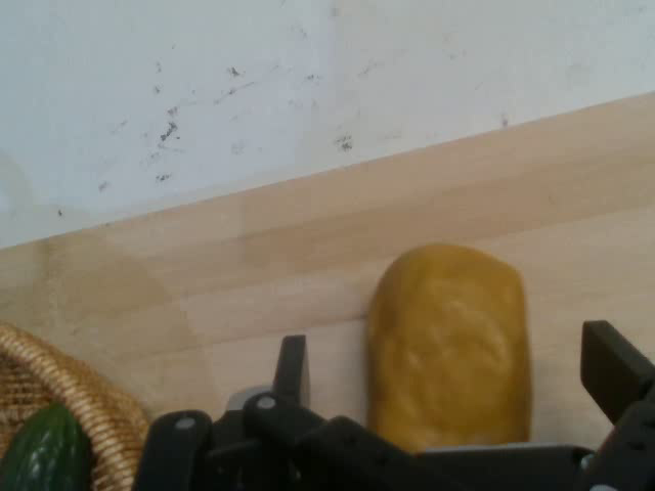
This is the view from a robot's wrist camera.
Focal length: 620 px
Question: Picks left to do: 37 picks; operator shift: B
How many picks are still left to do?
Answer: 37 picks

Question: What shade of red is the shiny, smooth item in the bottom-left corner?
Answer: Green

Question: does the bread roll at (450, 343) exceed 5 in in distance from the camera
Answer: yes

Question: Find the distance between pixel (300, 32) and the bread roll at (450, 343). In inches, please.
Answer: I get 7.8 in.

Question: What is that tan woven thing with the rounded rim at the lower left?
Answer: It is a wicker basket.

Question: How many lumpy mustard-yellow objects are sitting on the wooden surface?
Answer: One

